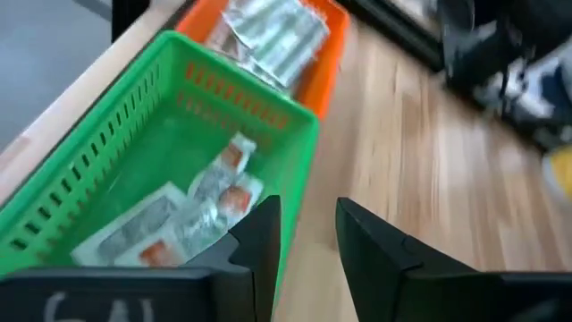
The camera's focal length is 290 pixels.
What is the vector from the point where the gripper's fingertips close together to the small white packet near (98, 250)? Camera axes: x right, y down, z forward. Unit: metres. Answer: (-0.110, 0.027, 0.042)
